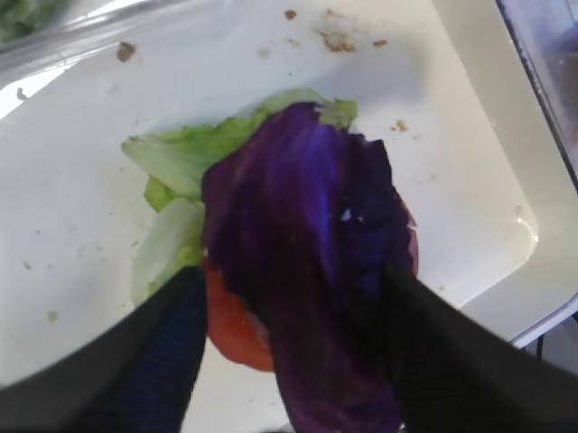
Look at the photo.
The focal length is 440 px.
> Estimate depth: the surface at 107,366. Use cm. Reply in plain English.
Measured from the camera, the surface at 107,366 is 7.1cm away.
> Now determine: the surface at 412,309 or the surface at 238,49, which is farther from the camera? Reply in plain English.
When the surface at 412,309 and the surface at 238,49 are compared by camera distance, the farther is the surface at 238,49.
> am i right that the surface at 461,392 is further from camera than the surface at 256,18
Yes or no?
no
> Who's closer to the camera, the surface at 451,283 or the surface at 431,403? Reply in plain English.
Weighing the surface at 451,283 against the surface at 431,403 for camera distance, the nearer is the surface at 431,403.
> Please determine how far apart the surface at 461,392 and the surface at 431,403 are. Use cm. Reply in plain English.
The direct distance between the surface at 461,392 and the surface at 431,403 works out to 1.6cm.
> What distance is there between the surface at 107,366 and the surface at 412,309? Use cm. Reply in plain English.
The distance separating the surface at 107,366 and the surface at 412,309 is roughly 5.9cm.
> what is distance between the surface at 256,18 and the surface at 238,49
Use cm. Reply in plain English.
The segment joining the surface at 256,18 and the surface at 238,49 has a length of 1.2cm.
